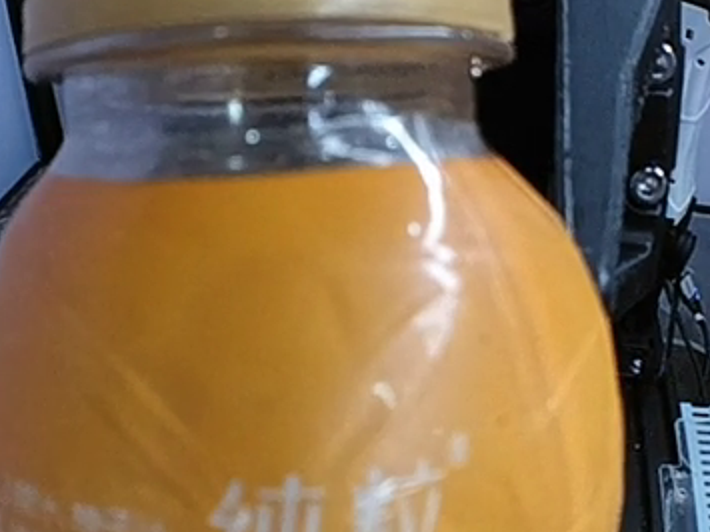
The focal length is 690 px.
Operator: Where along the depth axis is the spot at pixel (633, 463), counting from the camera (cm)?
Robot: The spot at pixel (633, 463) sits 53.5 centimetres from the camera.
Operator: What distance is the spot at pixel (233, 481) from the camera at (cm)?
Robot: The spot at pixel (233, 481) sits 4.9 centimetres from the camera.
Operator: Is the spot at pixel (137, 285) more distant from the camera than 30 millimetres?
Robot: yes
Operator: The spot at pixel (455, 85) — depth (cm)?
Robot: The spot at pixel (455, 85) sits 6.3 centimetres from the camera.
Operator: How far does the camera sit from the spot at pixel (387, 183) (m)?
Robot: From the lens, the spot at pixel (387, 183) is about 0.056 metres away.
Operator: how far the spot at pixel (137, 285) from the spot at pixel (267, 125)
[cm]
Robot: Between the spot at pixel (137, 285) and the spot at pixel (267, 125), the distance is 1.7 centimetres.
